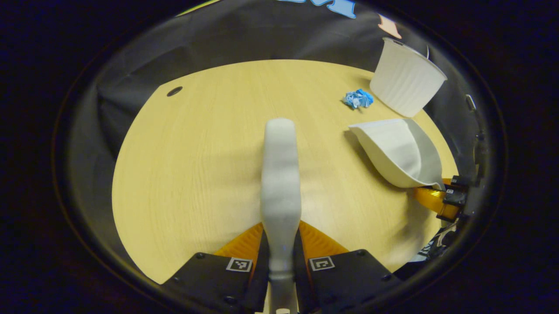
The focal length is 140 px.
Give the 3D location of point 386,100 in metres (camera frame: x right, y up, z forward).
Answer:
(0.288, 0.179, 0.260)

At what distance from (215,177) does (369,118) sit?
30.2cm

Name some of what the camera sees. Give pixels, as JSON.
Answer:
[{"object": "broom", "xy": [280, 175]}]

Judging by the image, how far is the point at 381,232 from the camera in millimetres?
125

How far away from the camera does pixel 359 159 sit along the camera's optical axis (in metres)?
0.182

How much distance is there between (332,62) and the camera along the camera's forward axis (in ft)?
1.331

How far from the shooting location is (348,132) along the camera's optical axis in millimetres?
208

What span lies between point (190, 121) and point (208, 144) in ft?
0.280

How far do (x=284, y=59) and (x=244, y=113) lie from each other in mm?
389

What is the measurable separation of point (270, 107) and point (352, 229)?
0.802 ft

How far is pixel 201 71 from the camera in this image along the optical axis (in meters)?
0.350

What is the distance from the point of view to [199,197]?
149mm

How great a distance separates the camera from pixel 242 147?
0.187 metres

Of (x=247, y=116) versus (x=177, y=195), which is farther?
(x=247, y=116)

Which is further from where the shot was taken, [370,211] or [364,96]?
[364,96]

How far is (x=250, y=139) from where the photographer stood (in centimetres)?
19.5

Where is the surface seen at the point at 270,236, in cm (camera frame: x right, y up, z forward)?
(-0.7, -7.4, 10.2)

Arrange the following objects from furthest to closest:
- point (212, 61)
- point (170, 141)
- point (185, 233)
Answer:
point (212, 61)
point (170, 141)
point (185, 233)
